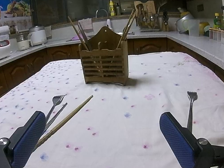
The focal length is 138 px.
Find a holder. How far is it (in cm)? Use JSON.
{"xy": [105, 63], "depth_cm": 42.8}
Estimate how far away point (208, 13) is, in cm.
109.6
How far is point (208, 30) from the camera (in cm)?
97.5
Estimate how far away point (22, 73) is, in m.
1.240
